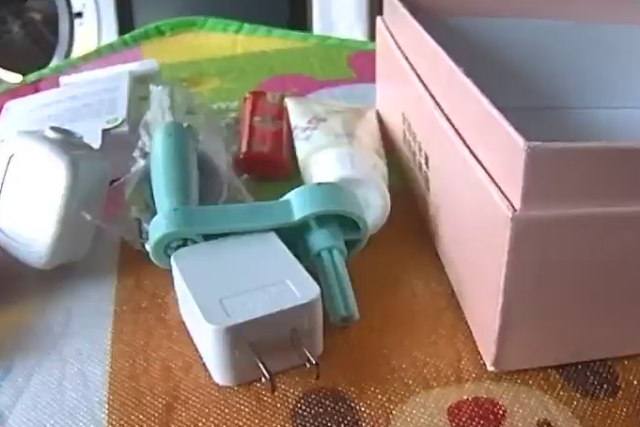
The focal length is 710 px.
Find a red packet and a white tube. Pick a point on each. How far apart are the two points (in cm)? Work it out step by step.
Red packet: pixel (266, 132), depth ≈ 31.1 cm
White tube: pixel (341, 144), depth ≈ 26.2 cm
Offset in the image plane ≈ 3.9 cm
Depth offset = 31.1 − 26.2 = 4.9 cm
Total distance = √(offset in the image plane² + depth offset²) = √(3.9² + 4.9²) = 6.3 cm
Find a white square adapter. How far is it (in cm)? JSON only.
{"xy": [40, 200], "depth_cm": 21.9}
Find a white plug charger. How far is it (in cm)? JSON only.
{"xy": [247, 308], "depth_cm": 18.7}
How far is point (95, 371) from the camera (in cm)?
19.8
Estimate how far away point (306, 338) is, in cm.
19.6
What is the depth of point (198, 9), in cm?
120.9
